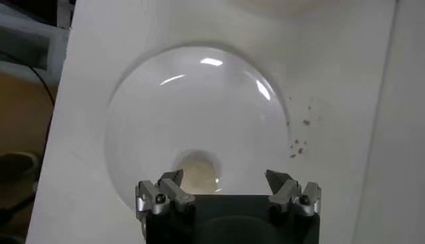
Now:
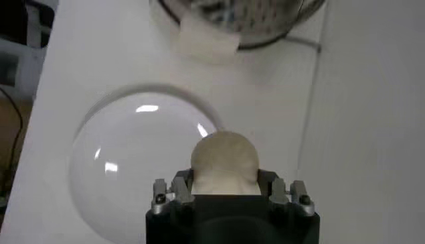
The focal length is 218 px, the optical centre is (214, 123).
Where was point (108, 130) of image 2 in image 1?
[146, 93]
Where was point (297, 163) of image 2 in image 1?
[370, 138]
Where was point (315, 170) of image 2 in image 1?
[402, 143]
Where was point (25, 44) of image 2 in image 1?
[55, 25]
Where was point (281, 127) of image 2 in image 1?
[350, 93]
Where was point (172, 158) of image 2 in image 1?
[221, 129]
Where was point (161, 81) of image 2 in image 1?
[205, 36]
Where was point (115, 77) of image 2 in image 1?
[153, 31]
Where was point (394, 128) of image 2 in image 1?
out of view
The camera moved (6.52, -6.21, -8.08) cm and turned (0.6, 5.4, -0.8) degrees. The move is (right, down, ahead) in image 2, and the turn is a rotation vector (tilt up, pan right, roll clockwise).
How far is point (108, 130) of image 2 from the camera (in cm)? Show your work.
Same point in image 1: (146, 93)
Lens distortion: small
With the camera's turn undone = (146, 93) rotated by (-0.6, -5.4, 0.8) degrees = (123, 93)
Parallax in y = 93 - 130 = -37 px
Pixels from centre = 93 - 123 = -30 px
Depth = (focal length · move down - pixels from centre · move ahead) / parallax = (218 · (-6.21) - (-30) · (-8.08)) / (-37) = (-1353.78 - 242.4) / (-37) = -1596.18 / (-37) = 43.1 cm
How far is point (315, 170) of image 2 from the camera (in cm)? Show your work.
Same point in image 1: (402, 143)
Lens distortion: small
With the camera's turn undone = (402, 143) rotated by (-0.6, -5.4, 0.8) degrees = (369, 146)
Parallax in x = 369 - 315 = 54 px
Pixels from centre = 369 - 214 = 155 px
Depth = (focal length · move right - pixels from centre · move ahead) / parallax = (218 · 6.52 - 155 · (-8.08)) / 54 = (1421.36 - (-1252.4)) / 54 = 2673.76 / 54 = 49.5 cm
